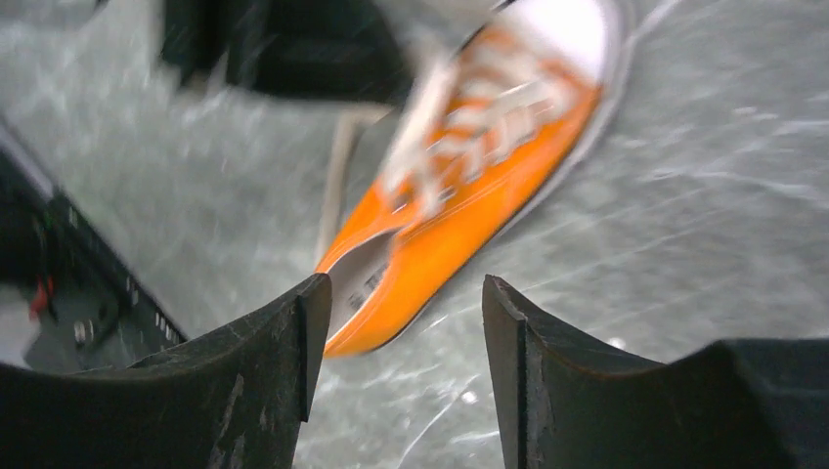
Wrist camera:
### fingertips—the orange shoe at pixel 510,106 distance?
11.0 cm.

